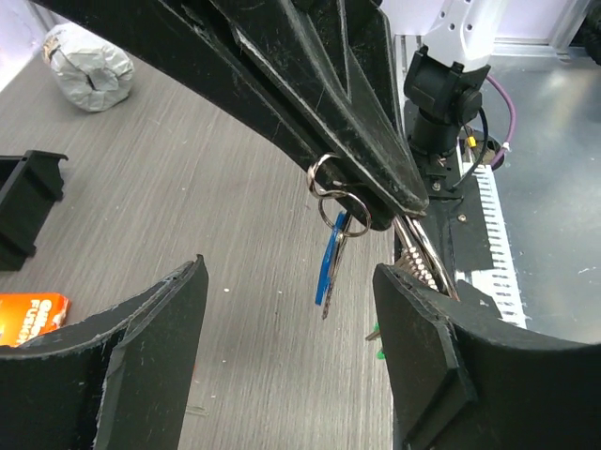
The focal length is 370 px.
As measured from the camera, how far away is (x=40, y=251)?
1.515ft

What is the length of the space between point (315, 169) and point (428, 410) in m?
0.070

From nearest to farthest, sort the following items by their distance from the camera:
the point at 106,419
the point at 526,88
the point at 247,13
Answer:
1. the point at 106,419
2. the point at 247,13
3. the point at 526,88

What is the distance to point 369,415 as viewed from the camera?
13.60 inches

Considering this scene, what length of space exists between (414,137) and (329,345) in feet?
1.014

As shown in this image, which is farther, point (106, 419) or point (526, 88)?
point (526, 88)

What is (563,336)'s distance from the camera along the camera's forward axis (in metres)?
0.379

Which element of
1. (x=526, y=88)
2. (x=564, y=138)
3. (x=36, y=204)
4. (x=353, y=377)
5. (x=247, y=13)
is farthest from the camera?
(x=526, y=88)

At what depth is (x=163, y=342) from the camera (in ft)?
0.321

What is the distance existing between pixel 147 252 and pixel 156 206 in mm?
72

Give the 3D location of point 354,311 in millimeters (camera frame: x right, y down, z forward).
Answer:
(58, 93, 405)

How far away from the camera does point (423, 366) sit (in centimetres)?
9.5

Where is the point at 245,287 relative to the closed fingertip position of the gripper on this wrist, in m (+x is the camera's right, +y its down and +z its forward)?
(-0.061, 0.051, 0.276)

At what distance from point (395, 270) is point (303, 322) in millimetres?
286

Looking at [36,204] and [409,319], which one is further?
[36,204]

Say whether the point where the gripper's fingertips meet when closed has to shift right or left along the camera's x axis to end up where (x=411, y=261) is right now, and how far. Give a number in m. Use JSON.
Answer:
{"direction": "right", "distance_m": 0.038}

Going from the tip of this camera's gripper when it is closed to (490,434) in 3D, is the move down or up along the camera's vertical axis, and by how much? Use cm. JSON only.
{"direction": "down", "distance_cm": 2.1}

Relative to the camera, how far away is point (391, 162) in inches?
3.99

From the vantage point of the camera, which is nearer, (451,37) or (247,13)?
(247,13)

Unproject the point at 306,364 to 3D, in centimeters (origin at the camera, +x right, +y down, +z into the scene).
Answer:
(0.5, 14.0, 37.5)

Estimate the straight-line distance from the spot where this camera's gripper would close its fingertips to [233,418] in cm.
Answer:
26.5

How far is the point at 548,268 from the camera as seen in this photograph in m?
0.423

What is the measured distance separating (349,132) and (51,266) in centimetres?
48.2

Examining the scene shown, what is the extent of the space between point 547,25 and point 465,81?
419 millimetres

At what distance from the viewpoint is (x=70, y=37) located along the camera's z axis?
0.558 metres

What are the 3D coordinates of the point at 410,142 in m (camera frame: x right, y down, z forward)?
(0.157, -0.122, 0.526)

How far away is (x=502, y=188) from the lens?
0.492 m
